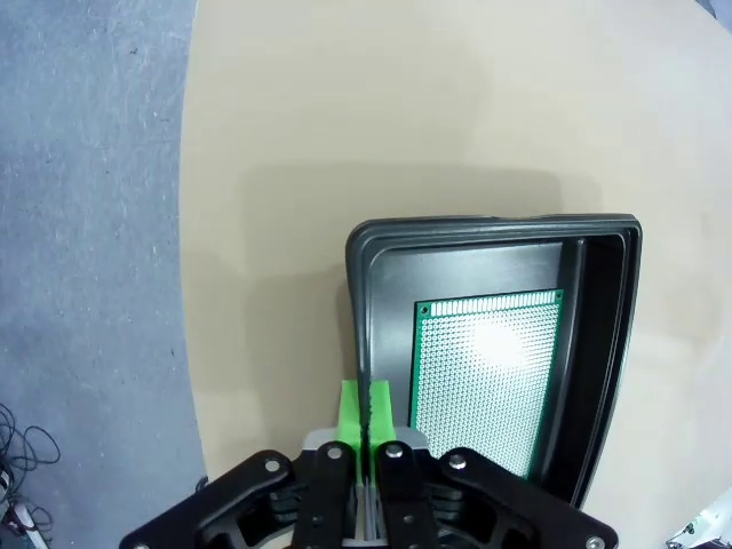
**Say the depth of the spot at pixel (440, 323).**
6.6 in

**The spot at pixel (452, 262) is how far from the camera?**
6.4 in

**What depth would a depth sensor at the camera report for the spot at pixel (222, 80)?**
5.3 in

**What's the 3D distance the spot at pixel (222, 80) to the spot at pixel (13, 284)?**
45.2 in

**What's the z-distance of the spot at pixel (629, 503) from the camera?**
11.0 in

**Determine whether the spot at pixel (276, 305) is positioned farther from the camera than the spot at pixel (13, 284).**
nope

